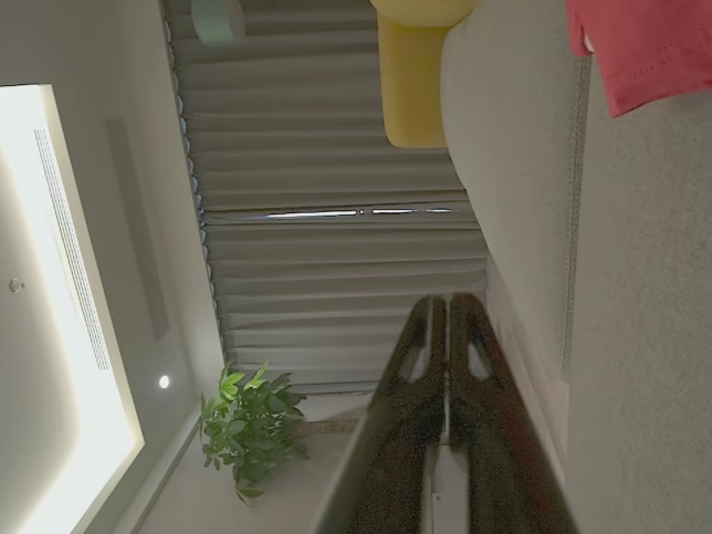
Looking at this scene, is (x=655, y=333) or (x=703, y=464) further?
(x=655, y=333)

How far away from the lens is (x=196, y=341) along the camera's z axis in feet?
14.28

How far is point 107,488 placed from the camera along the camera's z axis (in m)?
3.27

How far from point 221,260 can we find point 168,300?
0.48 meters

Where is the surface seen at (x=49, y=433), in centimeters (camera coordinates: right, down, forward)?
(-159.8, 88.0, 310.4)

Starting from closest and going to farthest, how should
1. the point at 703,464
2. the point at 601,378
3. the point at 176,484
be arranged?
the point at 703,464 → the point at 601,378 → the point at 176,484

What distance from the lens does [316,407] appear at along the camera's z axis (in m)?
4.26

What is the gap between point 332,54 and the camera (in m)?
3.56

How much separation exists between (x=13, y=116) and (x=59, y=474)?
1.87 metres

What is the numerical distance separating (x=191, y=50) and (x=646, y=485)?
3.91 meters

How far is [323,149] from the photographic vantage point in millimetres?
3789

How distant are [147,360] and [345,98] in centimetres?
219.9

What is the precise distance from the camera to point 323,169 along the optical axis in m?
3.84

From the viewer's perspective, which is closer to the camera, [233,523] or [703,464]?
[703,464]

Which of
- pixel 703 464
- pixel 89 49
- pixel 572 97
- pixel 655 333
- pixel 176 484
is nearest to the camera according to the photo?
pixel 703 464

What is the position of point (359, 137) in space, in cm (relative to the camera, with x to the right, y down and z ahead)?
(3.3, -87.9, 373.0)

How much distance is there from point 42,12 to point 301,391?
297.8cm

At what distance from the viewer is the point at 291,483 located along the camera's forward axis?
11.699 ft

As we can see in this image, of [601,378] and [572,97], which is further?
[572,97]

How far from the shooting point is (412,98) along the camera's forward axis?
2.73m

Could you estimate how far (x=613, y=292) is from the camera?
11.57 inches

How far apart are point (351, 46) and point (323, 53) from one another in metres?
0.18

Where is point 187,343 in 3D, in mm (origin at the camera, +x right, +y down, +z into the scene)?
(-1258, 579, 4367)
